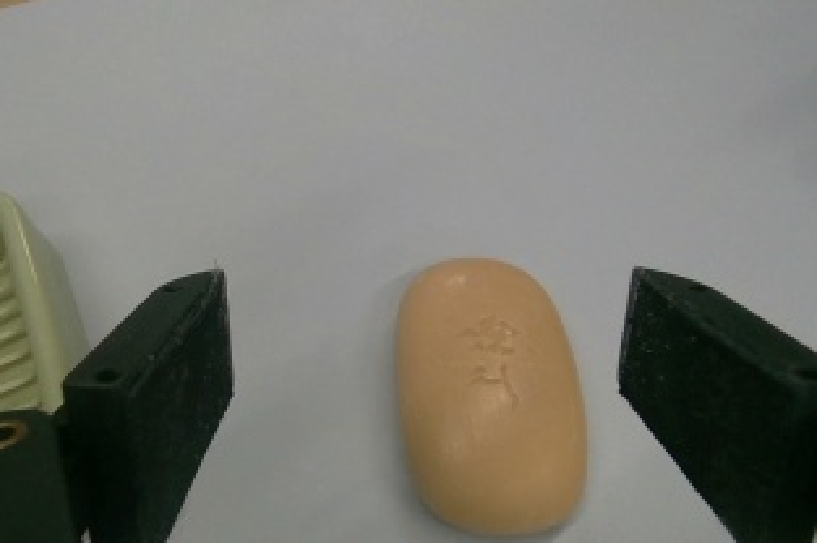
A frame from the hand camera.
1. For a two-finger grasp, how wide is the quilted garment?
The camera can't see the quilted garment from here.
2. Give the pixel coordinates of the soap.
column 489, row 392
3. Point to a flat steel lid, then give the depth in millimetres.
I'd need a view that shows the flat steel lid, and this one doesn't.
